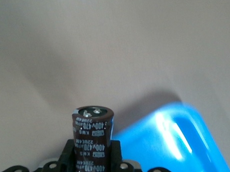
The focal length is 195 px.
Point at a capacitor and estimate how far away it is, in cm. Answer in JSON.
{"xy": [92, 150], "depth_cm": 13.2}
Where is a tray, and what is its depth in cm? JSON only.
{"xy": [194, 128], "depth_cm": 23.7}
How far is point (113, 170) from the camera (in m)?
0.121
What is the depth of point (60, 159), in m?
0.128
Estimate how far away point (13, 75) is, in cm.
23.3
